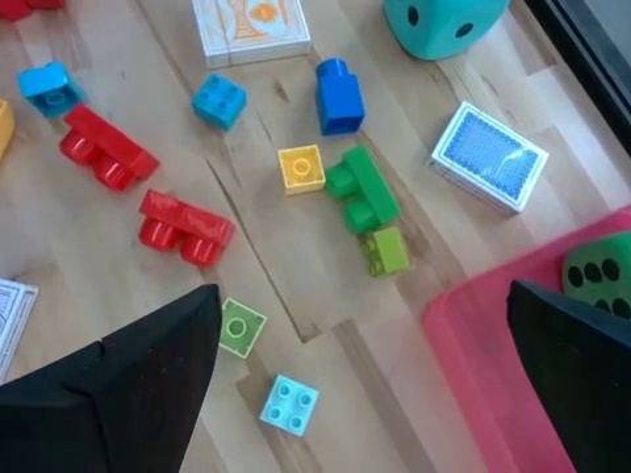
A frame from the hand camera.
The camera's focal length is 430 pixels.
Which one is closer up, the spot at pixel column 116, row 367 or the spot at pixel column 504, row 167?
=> spot at pixel column 116, row 367
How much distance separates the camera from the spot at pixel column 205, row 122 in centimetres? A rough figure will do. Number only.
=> 36
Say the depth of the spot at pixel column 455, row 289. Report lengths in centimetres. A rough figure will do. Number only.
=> 35
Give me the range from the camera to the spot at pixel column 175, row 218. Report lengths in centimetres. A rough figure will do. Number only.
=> 31
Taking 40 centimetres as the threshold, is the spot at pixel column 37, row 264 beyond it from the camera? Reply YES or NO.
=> NO
